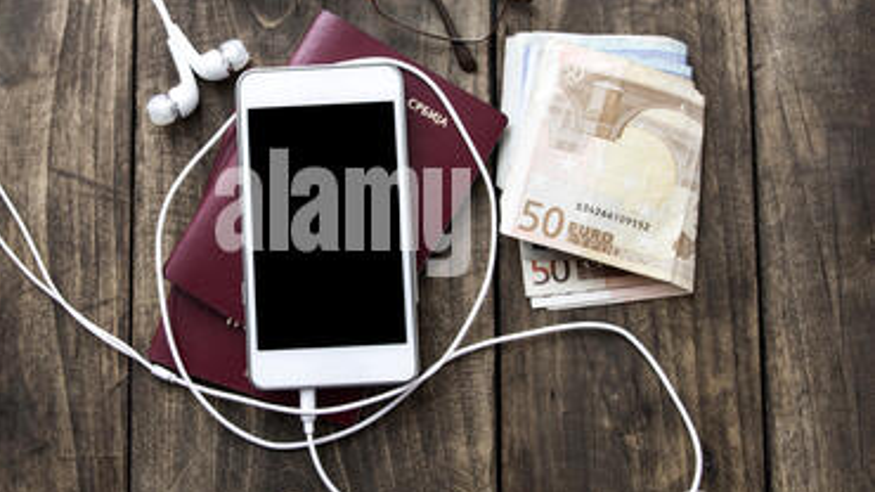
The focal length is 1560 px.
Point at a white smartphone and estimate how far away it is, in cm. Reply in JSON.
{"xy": [327, 228], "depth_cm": 63.0}
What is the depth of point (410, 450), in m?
0.643
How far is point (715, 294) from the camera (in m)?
0.651
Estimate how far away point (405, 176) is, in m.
0.630
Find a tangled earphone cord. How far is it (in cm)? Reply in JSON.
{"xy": [171, 195], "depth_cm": 64.7}
